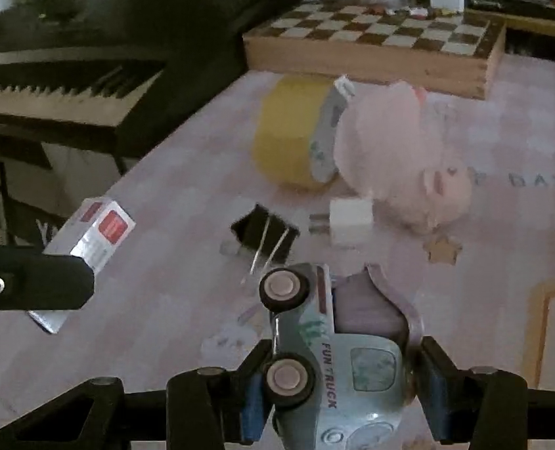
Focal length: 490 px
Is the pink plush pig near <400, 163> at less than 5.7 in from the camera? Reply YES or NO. NO
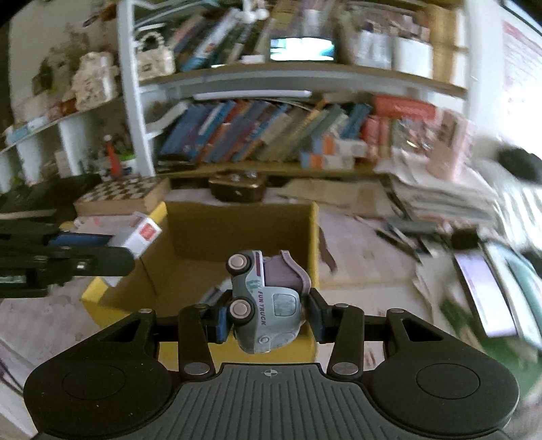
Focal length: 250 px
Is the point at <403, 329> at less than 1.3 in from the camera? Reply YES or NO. NO
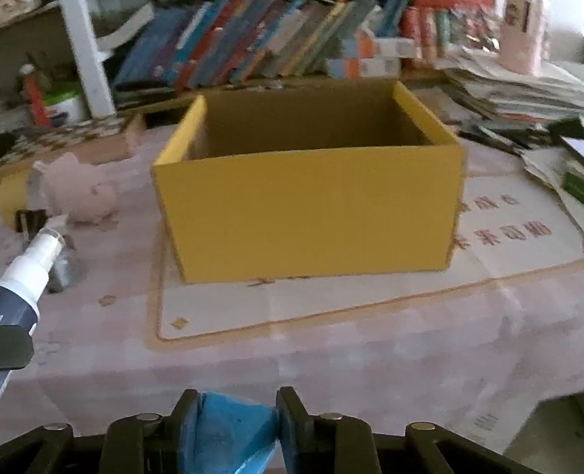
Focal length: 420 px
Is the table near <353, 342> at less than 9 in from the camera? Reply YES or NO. NO
